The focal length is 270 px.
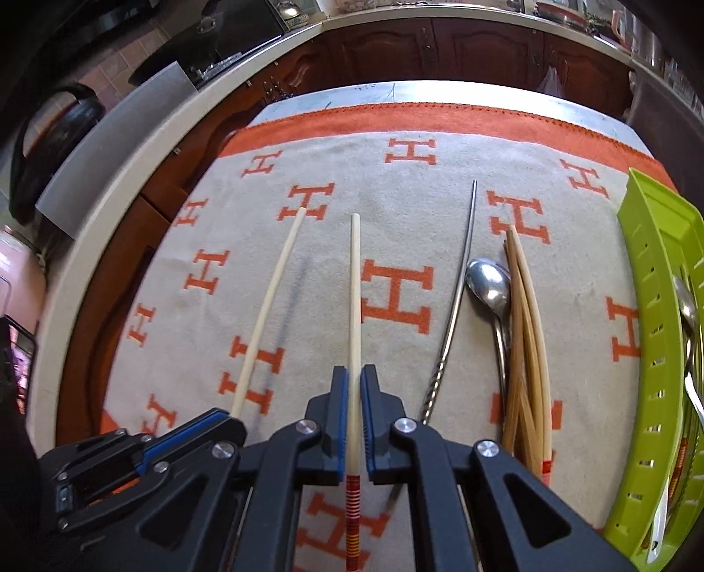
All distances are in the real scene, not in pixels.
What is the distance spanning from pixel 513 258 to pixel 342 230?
0.401 feet

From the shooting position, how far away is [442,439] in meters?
0.07

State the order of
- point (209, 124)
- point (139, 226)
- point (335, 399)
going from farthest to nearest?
1. point (209, 124)
2. point (139, 226)
3. point (335, 399)

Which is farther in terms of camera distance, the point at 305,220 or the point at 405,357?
the point at 305,220

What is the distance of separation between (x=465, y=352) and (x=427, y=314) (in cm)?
3.2

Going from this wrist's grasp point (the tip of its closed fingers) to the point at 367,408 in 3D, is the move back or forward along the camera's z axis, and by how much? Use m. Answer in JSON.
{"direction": "back", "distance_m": 0.040}

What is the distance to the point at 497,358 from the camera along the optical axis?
0.433 ft

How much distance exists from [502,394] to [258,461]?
0.402 ft

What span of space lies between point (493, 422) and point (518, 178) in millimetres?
188

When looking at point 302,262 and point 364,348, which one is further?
point 302,262

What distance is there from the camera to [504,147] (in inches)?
7.62

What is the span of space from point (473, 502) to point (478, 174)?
0.22 meters

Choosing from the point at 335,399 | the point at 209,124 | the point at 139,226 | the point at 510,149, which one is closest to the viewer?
the point at 335,399

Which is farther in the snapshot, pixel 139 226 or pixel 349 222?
pixel 139 226

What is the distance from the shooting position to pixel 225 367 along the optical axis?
0.17 m

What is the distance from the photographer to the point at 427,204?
0.19 meters

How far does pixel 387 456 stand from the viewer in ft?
0.23

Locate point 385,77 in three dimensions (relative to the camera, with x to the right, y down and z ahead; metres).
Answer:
(0.111, -0.781, 0.682)

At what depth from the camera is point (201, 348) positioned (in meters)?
0.19

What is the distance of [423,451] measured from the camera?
2.62 inches

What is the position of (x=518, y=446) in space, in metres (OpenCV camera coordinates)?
(0.085, 0.074, 0.105)

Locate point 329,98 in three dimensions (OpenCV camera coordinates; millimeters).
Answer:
(-36, -317, 327)

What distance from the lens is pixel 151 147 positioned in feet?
0.81

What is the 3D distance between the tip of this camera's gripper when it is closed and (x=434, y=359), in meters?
0.05

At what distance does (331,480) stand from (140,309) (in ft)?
0.97

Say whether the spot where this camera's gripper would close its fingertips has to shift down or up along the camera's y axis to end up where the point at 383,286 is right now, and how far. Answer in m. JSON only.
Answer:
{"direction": "up", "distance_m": 0.047}

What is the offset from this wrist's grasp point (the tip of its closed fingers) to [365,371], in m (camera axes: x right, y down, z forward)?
(0.004, -0.007, -0.015)
